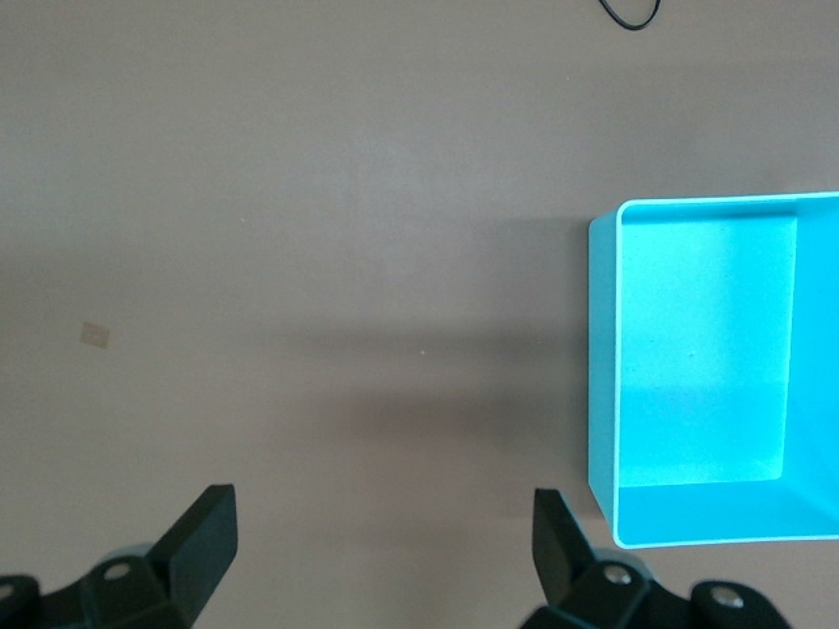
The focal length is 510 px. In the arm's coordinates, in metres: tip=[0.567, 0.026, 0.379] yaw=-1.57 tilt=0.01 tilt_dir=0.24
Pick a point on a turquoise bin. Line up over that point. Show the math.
Turquoise bin: pixel (599, 368)
Going straight down, the gripper lands at: (410, 336)
Error right in the image ~ 0.189 m
Error up in the image ~ -0.029 m
Image right, in the arm's axes = (cos(yaw), sin(yaw)) = (cos(-1.57), sin(-1.57)) = (0.001, -1.000)
Image up, in the arm's axes = (-sin(yaw), cos(yaw)) = (1.000, 0.001)
Move = error right * image right + error up * image up = 0.189 * (0.001, -1.000) + (-0.029) * (1.000, 0.001) = (-0.029, -0.189) m
Target = tip + move = (0.567, 0.026) + (-0.029, -0.189) = (0.538, -0.163) m
Length of the move = sqrt((-0.029)**2 + (-0.189)**2) = 0.191 m
Lined up to begin with (within 0.02 m)? 0.191 >= 0.02, so no
